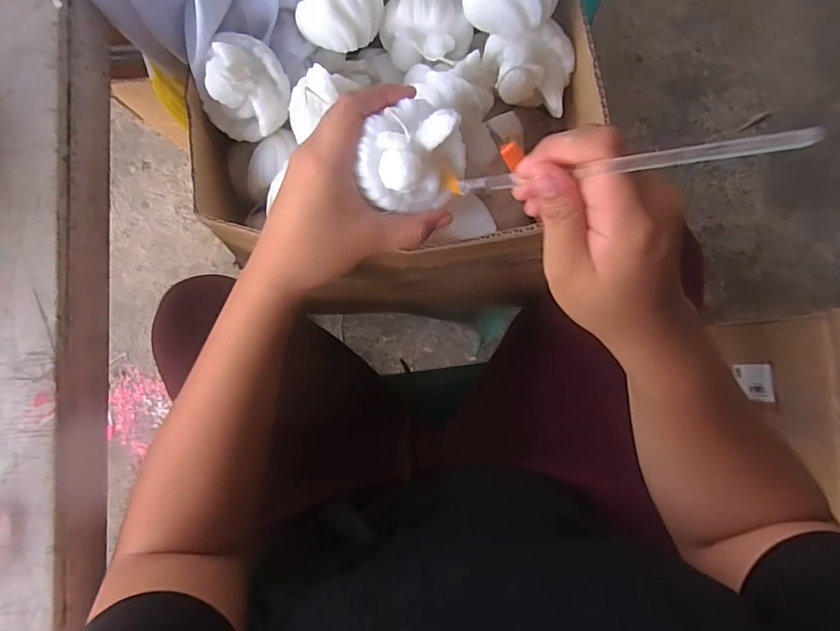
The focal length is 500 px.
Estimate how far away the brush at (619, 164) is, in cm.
22.0
